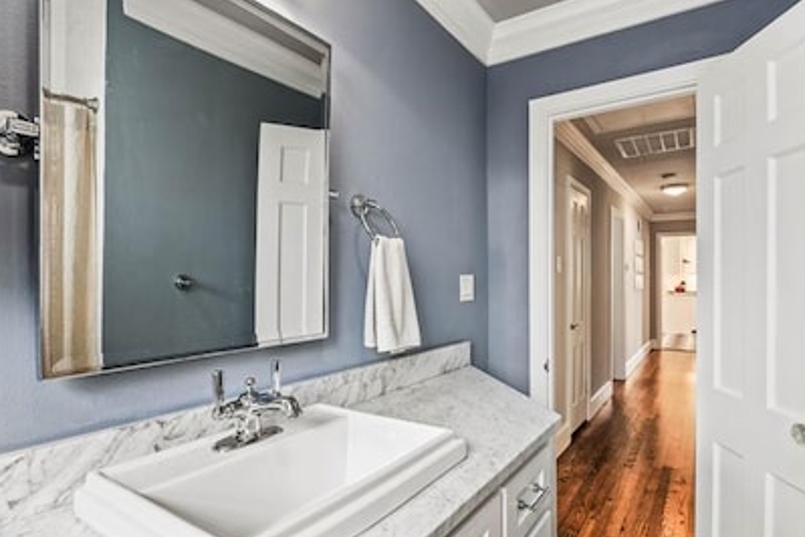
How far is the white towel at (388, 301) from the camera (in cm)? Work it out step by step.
Endpoints: (392, 235), (392, 353)
True size ≈ 36.5 cm
Apparent size = 353 - 235 = 118 px
Focal length ≈ 490 px
Distance from the camera = focal length × true size / apparent size = 490 × 36.5 / 118 = 151.6 cm
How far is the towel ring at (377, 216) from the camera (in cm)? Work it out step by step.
Endpoints: (358, 193), (389, 237)
True size ≈ 17.2 cm
Apparent size = √((389 - 358)² + (237 - 193)²) = 54 px
Distance from the camera = focal length × true size / apparent size = 490 × 17.2 / 54 = 156.1 cm
